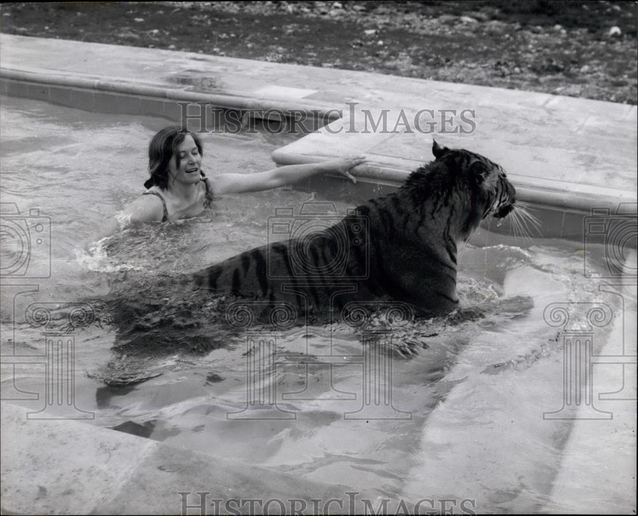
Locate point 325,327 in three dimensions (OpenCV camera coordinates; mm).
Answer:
(39, 406, 4602)

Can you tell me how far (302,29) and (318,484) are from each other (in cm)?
1109

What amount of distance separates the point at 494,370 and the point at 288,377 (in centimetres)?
114

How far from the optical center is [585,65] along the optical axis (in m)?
10.8

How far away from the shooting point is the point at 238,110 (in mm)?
8422

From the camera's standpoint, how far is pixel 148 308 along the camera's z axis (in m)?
4.36

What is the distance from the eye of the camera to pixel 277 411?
12.6 ft

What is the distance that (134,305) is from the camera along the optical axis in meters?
4.40

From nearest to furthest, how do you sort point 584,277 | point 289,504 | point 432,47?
point 289,504 < point 584,277 < point 432,47

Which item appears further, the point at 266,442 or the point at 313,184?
the point at 313,184

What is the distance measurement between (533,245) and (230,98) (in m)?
3.90

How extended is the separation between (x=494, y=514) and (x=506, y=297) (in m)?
2.39

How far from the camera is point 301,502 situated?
2.67 metres

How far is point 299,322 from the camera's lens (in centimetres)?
453

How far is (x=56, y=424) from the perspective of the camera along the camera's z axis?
2.99m

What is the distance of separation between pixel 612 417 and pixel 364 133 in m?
4.11

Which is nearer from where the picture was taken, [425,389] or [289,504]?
[289,504]

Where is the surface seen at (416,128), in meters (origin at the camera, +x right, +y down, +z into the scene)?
(0.94, -1.26, 7.58)

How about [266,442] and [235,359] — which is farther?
[235,359]

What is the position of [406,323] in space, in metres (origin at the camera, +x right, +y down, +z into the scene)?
(0.52, 0.39, 4.66)

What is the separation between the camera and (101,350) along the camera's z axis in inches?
169

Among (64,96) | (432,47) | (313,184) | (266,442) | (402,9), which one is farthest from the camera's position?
(402,9)

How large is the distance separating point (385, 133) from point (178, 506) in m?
5.28
